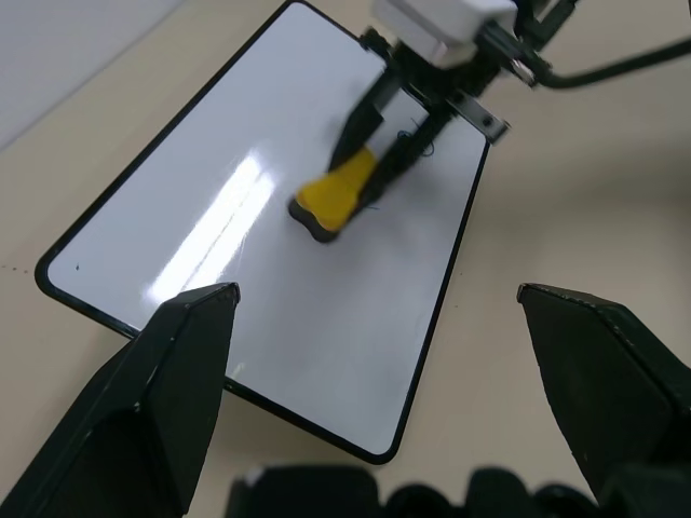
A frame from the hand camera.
Weighing the point at column 375, row 353 against the point at column 554, row 300 for camera distance, the nearer is the point at column 554, row 300.
Going straight from the point at column 370, row 404 to the point at column 554, row 300 covers 6.0 inches.
The camera sees the point at column 596, row 479 at a depth of 2.9 inches.
The direct distance between the point at column 472, row 169 and the point at column 613, row 389 works out to 10.8 inches.
From the camera's viewpoint, the closer of the point at column 370, row 404 and the point at column 186, row 353 is the point at column 186, row 353.
Out of the point at column 472, row 169 and the point at column 613, row 389, the one further from the camera is the point at column 472, row 169.
